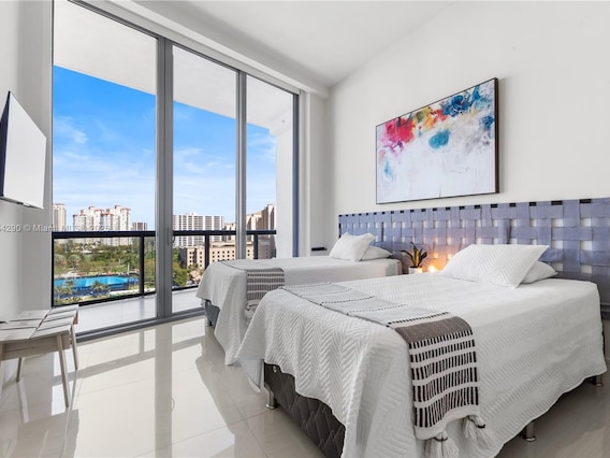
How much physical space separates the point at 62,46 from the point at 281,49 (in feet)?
7.17

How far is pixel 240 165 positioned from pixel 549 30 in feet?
10.6

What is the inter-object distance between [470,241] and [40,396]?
3301 mm

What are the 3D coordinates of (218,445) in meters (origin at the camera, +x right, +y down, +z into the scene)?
(-0.40, 1.00, 1.45)

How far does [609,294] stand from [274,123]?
405cm

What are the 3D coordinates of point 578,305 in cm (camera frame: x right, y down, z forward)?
(151, 42, 167)

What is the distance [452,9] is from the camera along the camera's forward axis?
9.56ft

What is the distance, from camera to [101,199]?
322 cm

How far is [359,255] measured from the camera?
10.9 feet

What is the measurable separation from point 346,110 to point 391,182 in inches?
57.4

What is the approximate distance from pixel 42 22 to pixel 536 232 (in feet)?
14.3

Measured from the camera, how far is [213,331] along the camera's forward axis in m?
3.10

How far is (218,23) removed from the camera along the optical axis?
334 centimetres

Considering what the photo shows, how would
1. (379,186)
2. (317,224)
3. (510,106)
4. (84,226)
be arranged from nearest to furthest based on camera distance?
1. (510,106)
2. (84,226)
3. (379,186)
4. (317,224)

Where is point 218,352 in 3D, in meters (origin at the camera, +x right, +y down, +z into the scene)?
(-0.71, 1.01, 2.58)

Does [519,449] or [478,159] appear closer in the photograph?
[519,449]

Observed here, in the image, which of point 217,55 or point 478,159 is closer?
point 478,159

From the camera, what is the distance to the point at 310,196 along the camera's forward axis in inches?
181

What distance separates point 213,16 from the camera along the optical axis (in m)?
3.25

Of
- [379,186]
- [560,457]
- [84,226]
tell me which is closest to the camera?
[560,457]

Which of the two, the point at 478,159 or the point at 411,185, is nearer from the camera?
the point at 478,159

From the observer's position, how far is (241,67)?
3.93 metres

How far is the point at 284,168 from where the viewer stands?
4.64 metres
